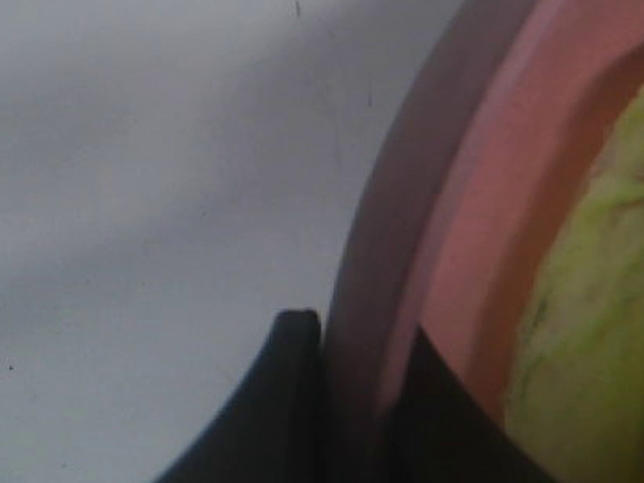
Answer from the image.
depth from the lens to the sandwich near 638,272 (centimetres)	12.7
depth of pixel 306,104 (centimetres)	26.8
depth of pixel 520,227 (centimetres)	13.4
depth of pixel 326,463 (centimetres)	10.1
